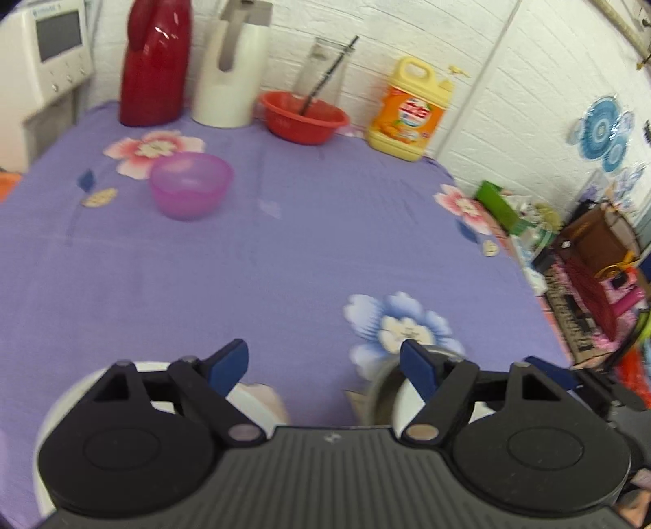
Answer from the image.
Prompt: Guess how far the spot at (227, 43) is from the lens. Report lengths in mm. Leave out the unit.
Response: 350

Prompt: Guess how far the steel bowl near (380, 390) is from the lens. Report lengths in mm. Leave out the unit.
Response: 209

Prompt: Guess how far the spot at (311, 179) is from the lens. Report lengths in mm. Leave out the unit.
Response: 460

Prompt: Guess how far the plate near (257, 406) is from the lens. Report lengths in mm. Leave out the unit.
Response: 175

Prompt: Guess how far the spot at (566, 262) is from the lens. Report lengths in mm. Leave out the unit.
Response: 855

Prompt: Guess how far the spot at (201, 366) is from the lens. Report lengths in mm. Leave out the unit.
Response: 97

